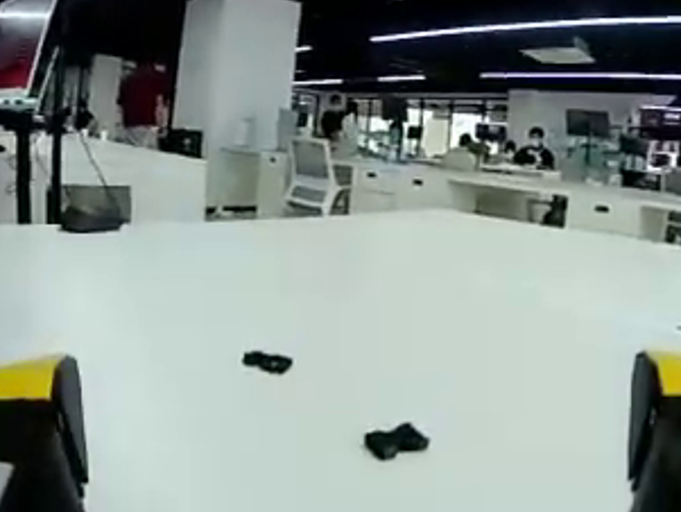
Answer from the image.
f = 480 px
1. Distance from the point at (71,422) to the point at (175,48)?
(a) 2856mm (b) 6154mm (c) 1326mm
b
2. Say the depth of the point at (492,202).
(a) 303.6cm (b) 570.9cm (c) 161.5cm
a
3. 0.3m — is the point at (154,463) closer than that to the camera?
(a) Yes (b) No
a
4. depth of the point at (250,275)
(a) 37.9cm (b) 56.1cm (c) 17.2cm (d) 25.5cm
b
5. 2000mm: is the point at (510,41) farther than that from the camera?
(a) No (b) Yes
b
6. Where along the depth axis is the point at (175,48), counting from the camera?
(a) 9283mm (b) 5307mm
b
